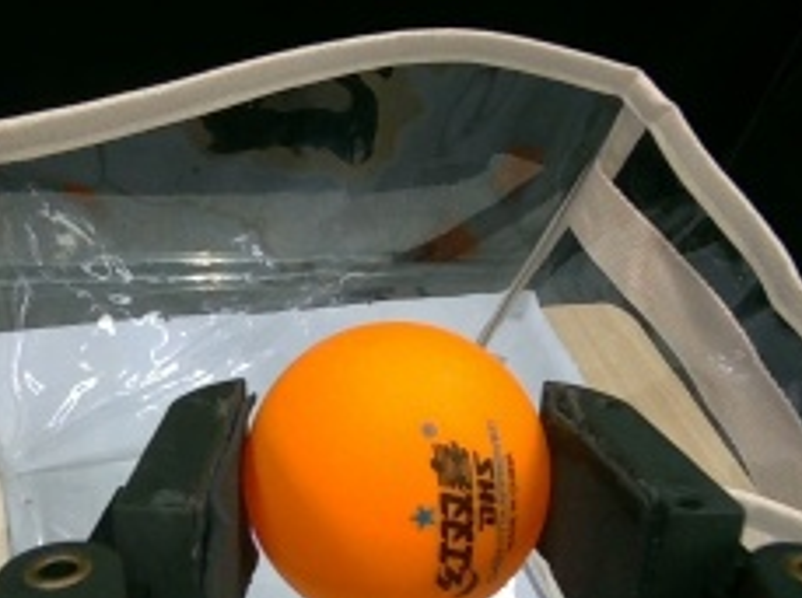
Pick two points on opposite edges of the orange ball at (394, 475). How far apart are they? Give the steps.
True size ~ 3.5 cm
Opposite edges: (246, 475), (548, 475)
Size in pixels = 548 - 246 = 302 px
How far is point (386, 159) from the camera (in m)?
0.287
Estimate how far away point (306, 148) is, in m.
0.270
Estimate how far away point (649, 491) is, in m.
0.072
